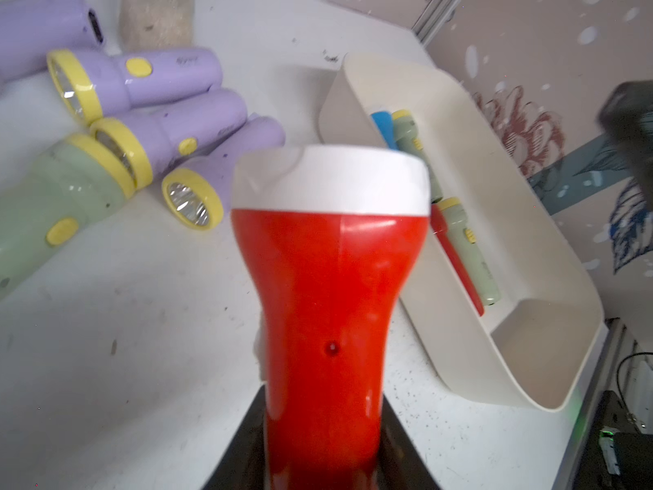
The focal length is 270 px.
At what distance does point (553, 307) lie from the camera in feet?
1.232

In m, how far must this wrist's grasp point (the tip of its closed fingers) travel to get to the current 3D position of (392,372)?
0.178

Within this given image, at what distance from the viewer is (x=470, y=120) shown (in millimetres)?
415

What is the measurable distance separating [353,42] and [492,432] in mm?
557

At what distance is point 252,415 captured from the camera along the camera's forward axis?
0.079m

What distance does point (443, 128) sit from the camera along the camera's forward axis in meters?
0.449

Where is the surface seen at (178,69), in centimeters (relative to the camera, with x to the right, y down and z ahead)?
(-12.1, -13.4, 21.8)

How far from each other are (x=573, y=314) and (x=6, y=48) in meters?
0.576

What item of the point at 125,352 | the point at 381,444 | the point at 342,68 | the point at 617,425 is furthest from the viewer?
the point at 617,425

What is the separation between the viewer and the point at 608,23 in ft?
1.535

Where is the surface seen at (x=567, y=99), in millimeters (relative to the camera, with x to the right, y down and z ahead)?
(457, -259, 530)

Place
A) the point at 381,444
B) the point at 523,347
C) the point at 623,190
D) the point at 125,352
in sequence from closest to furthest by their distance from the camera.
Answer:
the point at 381,444, the point at 125,352, the point at 523,347, the point at 623,190

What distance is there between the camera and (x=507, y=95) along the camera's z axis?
602mm

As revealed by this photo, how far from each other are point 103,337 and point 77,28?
21.7 cm

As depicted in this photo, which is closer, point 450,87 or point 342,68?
point 342,68

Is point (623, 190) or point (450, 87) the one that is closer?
point (450, 87)

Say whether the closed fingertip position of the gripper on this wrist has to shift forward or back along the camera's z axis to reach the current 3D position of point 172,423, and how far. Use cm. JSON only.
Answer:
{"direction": "forward", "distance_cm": 6.6}

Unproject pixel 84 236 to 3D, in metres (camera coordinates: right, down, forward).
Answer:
(-0.159, -0.006, 0.175)

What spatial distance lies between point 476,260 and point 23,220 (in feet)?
1.223

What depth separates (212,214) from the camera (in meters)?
0.190

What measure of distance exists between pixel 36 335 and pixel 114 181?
0.090 m

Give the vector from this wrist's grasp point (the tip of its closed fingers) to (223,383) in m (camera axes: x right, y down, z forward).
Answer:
(-0.066, 0.038, 0.086)

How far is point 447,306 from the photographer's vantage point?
237 mm

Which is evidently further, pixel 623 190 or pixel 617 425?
pixel 623 190

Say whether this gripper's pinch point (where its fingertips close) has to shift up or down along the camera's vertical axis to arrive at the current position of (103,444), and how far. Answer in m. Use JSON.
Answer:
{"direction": "down", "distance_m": 0.051}

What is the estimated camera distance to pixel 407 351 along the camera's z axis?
0.270 meters

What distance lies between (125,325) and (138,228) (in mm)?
64
